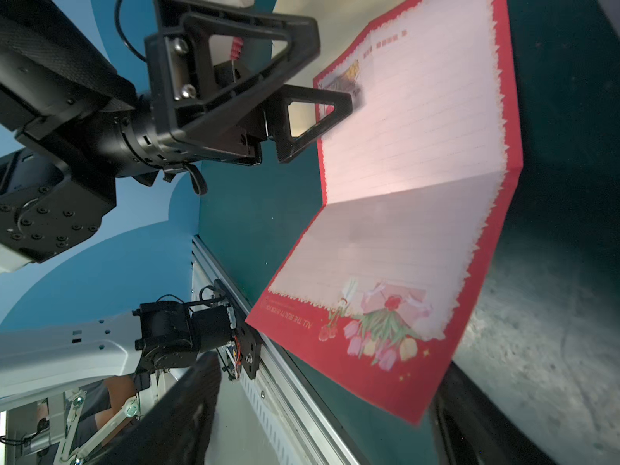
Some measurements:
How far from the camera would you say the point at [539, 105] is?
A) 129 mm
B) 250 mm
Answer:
A) 129 mm
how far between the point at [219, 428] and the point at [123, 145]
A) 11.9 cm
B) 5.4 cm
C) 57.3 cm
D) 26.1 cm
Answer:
C) 57.3 cm
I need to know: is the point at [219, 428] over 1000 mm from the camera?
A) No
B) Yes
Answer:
A) No
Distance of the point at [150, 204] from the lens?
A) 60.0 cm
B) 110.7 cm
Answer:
A) 60.0 cm
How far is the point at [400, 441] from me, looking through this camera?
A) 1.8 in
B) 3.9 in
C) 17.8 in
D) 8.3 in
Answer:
D) 8.3 in
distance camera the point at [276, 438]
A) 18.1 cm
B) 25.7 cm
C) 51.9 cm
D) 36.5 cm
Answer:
D) 36.5 cm
